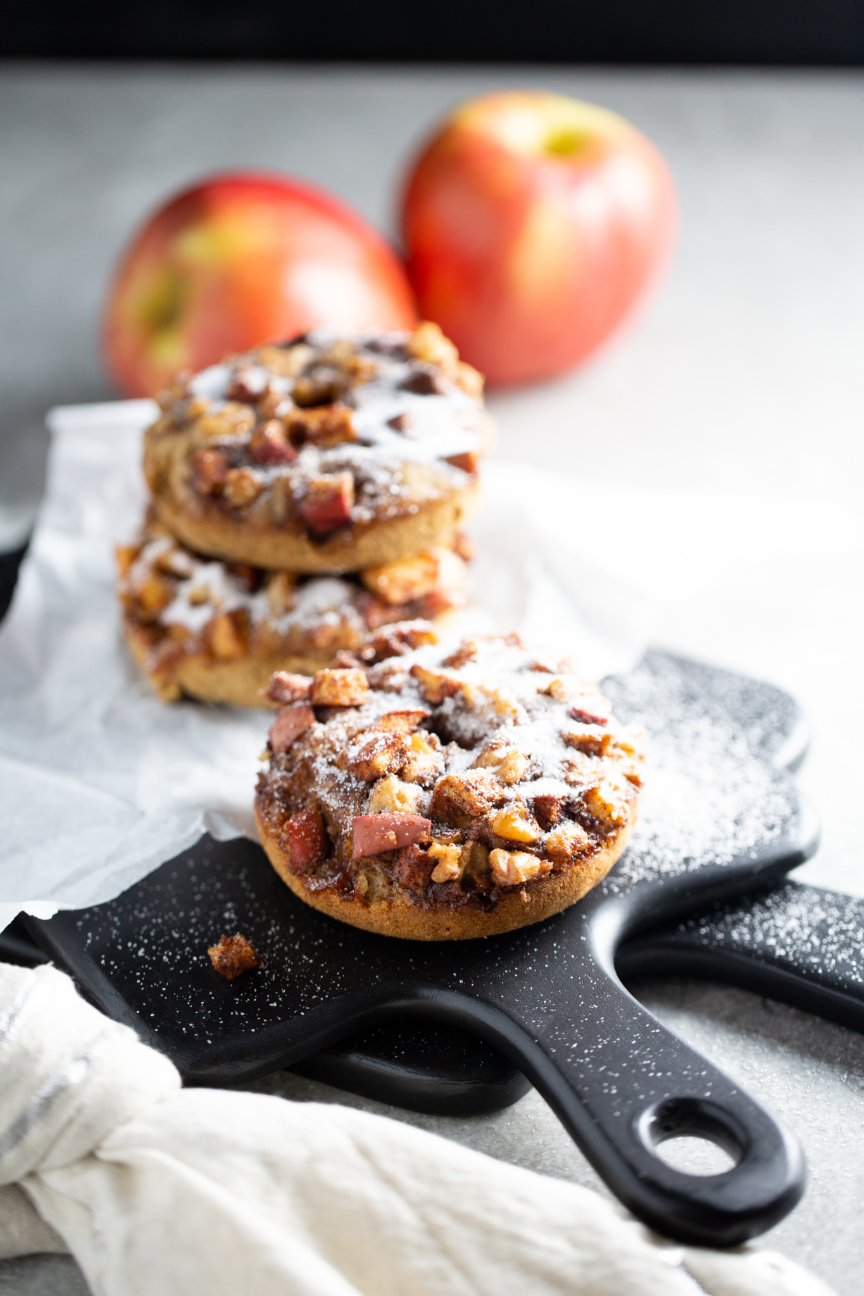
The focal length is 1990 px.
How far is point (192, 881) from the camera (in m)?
0.393
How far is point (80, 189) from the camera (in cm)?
74.4
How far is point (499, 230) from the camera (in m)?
0.578
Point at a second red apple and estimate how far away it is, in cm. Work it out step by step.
Location: (535, 228)
Endpoints: (481, 368), (584, 104)
Apparent span = sqrt((584 - 481)**2 + (368 - 104)**2) = 283 px
Actual span ~ 8.4 cm
Depth = focal length * actual span / apparent span = 1990 * 8.4 / 283 = 59.1 cm
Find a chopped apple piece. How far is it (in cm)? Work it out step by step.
Location: (386, 832)
Endpoints: (352, 838), (430, 826)
Apparent span = sqrt((430 - 352)**2 + (838 - 826)**2) = 79 px
Actual span ~ 1.4 cm
Depth = focal length * actual span / apparent span = 1990 * 1.4 / 79 = 35.3 cm
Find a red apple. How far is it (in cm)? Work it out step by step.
Location: (244, 276)
Endpoints: (106, 312), (383, 243)
Apparent span = sqrt((383 - 106)**2 + (312 - 243)**2) = 285 px
Actual span ~ 8.0 cm
Depth = focal length * actual span / apparent span = 1990 * 8.0 / 285 = 55.9 cm
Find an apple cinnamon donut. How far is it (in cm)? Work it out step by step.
Location: (444, 786)
Endpoints: (258, 788), (638, 786)
Apparent span = sqrt((638 - 258)**2 + (788 - 786)**2) = 380 px
Actual span ~ 7.2 cm
Depth = focal length * actual span / apparent span = 1990 * 7.2 / 380 = 37.7 cm
